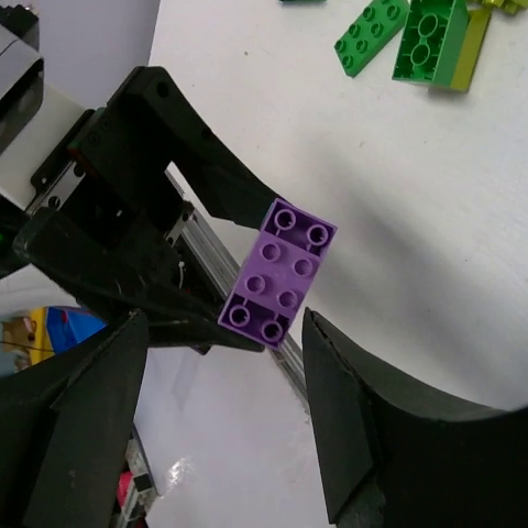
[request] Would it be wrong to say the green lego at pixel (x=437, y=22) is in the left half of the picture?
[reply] yes
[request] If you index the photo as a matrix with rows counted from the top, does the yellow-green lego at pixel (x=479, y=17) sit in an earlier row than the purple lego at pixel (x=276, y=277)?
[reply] yes
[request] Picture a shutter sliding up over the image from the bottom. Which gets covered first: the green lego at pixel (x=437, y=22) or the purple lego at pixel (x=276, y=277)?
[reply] the purple lego
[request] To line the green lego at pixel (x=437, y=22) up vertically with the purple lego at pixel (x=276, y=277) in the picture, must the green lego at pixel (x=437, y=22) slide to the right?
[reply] no
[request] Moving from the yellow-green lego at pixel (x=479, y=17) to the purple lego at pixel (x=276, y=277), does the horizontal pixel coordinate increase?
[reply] no
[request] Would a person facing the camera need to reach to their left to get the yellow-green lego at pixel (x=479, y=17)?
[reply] yes
